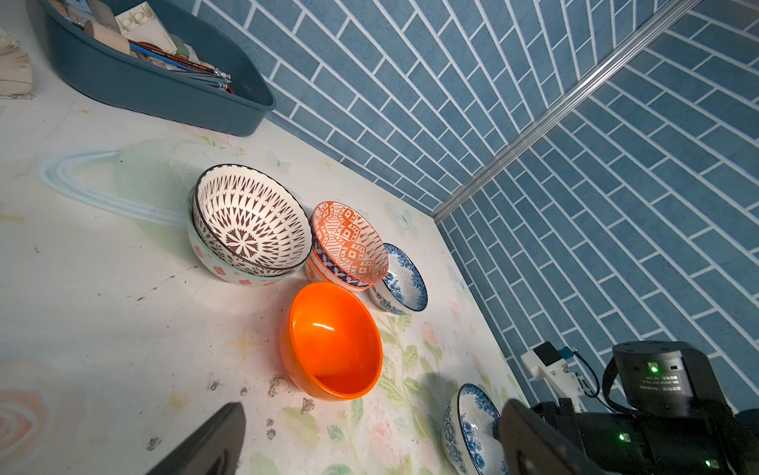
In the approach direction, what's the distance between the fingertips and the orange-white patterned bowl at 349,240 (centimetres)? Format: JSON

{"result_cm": 29}

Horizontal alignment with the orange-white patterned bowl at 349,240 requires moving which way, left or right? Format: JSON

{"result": "left"}

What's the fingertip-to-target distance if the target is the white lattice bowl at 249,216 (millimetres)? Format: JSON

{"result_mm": 259}

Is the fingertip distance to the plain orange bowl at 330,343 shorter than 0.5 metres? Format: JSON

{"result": true}

